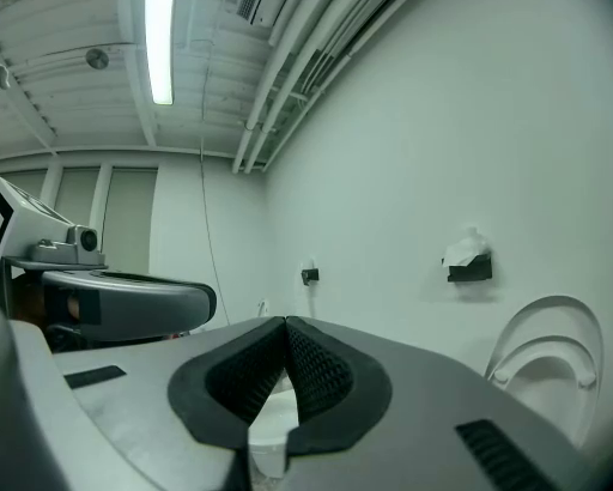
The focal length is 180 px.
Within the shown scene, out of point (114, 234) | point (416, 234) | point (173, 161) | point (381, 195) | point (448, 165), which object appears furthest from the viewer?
point (173, 161)

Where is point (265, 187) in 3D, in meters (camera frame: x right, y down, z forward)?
(-0.611, -0.873, 2.574)

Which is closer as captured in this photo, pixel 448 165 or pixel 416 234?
pixel 448 165

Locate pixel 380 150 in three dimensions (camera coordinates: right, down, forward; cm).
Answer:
(43.4, -53.6, 93.7)

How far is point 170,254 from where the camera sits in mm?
1848

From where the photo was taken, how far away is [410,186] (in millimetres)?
817

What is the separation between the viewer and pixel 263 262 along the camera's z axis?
2.403 m

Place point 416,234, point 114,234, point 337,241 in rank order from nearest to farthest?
point 416,234, point 337,241, point 114,234

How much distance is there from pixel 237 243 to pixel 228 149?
137.7 cm

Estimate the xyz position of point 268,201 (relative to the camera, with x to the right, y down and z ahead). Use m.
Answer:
(-0.531, -0.621, 2.476)

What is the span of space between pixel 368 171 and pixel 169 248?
2.259 meters

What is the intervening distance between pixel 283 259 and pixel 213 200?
124.7 centimetres

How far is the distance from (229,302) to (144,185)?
6.424 ft

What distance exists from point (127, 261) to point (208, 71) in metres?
2.301

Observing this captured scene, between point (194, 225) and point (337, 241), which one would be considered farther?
point (194, 225)

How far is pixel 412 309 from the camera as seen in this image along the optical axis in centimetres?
83.2

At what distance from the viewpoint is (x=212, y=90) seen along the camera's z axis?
1.309m

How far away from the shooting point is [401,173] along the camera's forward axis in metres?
0.847

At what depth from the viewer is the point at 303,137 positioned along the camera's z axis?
161.9 centimetres

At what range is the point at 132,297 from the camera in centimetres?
6.5

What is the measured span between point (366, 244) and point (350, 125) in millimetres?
825

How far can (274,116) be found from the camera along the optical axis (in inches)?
57.63

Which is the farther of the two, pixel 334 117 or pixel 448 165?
pixel 334 117
